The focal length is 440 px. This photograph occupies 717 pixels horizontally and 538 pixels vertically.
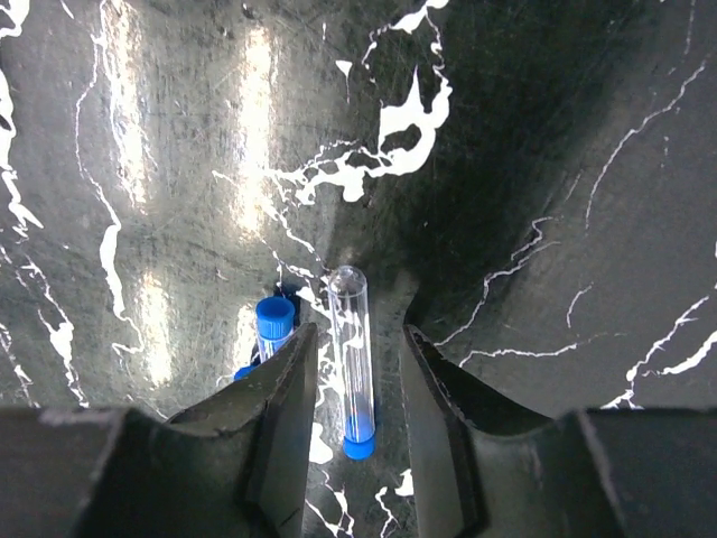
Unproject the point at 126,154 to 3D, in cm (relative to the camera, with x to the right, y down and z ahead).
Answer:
(-7.6, -3.8, 13.9)

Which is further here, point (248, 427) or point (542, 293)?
point (542, 293)

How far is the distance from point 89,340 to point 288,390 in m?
0.16

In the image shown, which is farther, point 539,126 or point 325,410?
point 325,410

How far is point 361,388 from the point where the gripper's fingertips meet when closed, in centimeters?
3.1

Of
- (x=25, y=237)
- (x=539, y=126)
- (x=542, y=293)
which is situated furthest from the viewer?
(x=25, y=237)

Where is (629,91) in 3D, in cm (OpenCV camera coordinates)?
(5.9, -4.0, 9.6)

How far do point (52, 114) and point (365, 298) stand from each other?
4.57 inches

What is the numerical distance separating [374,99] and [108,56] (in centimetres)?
7.8

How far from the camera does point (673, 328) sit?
0.12 meters

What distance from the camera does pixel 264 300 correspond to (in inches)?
6.00

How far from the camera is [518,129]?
106 mm

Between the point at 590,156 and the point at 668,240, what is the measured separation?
0.03 m

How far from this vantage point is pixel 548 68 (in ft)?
0.32

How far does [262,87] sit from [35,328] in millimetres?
176

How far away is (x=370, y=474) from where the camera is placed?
203 millimetres

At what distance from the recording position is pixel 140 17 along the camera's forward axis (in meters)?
0.11

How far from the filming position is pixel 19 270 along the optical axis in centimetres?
18.6

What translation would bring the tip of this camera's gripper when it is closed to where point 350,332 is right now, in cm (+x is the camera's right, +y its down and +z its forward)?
(-0.3, 0.1, 0.7)

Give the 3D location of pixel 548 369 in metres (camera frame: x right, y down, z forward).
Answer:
(0.061, 0.031, 0.144)

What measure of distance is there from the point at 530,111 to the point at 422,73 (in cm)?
2.7

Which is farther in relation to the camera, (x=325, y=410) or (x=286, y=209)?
(x=325, y=410)

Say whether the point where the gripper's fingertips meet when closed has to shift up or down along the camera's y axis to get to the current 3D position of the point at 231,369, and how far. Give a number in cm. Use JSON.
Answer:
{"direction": "down", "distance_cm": 2.1}

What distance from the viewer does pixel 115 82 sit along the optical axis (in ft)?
0.41

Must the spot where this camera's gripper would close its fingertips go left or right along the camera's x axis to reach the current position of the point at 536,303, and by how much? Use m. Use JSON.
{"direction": "right", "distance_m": 0.054}

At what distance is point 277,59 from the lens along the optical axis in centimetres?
11.1

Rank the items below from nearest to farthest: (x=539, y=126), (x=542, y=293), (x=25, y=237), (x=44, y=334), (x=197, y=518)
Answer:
(x=197, y=518) → (x=539, y=126) → (x=542, y=293) → (x=25, y=237) → (x=44, y=334)
